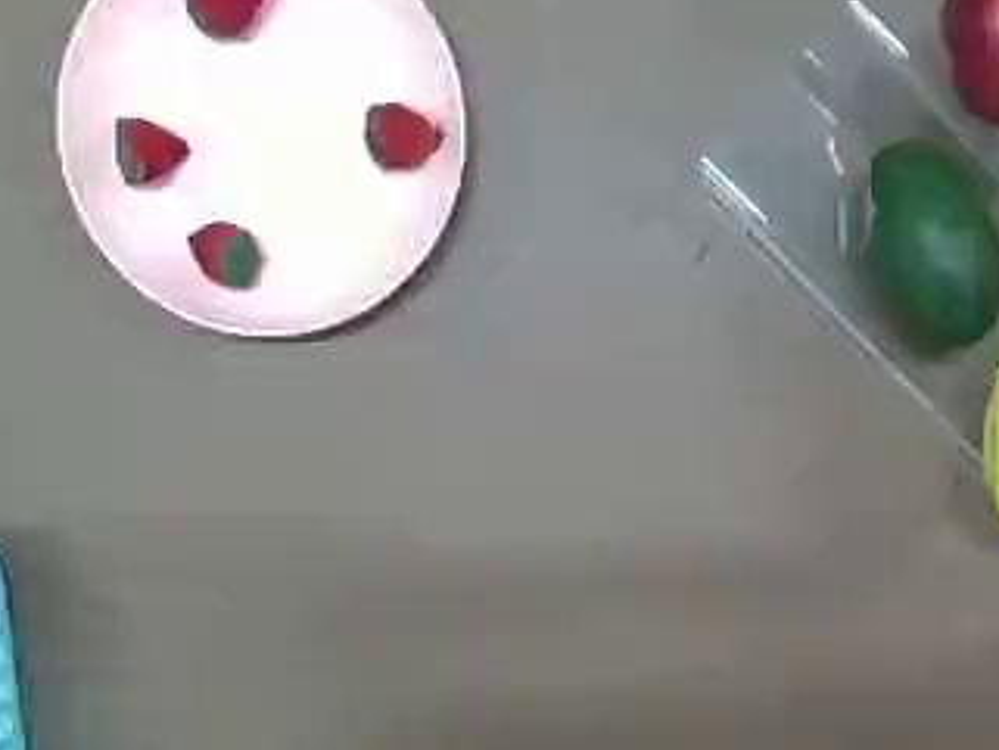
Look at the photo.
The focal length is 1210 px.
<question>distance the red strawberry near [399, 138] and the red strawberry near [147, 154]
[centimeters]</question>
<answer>12 centimeters</answer>
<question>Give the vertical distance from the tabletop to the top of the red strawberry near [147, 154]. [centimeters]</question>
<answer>2 centimeters</answer>
